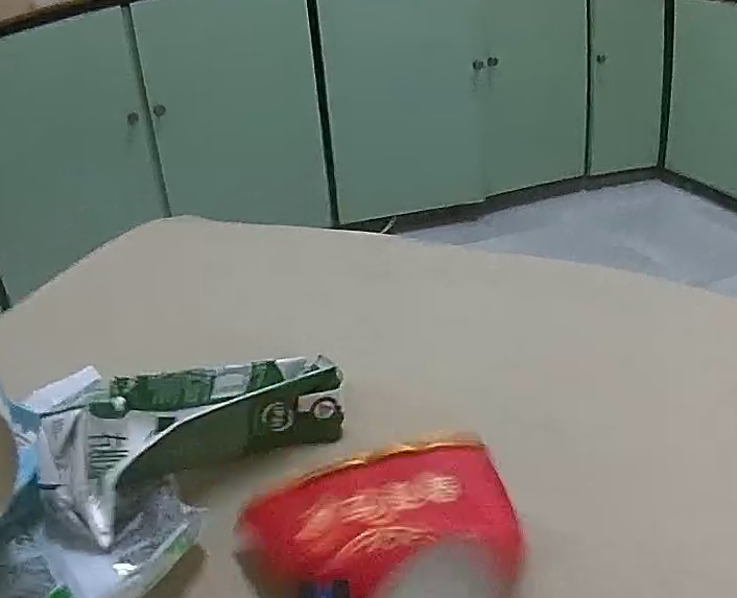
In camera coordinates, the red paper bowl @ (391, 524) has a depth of 176 mm.
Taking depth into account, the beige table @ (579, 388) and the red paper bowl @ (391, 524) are 158 mm apart.
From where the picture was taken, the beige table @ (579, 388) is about 299 mm away.
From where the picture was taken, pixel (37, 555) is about 202 mm away.
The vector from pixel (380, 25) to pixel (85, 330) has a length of 1376 mm.
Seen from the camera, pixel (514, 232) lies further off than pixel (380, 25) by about 254 mm.
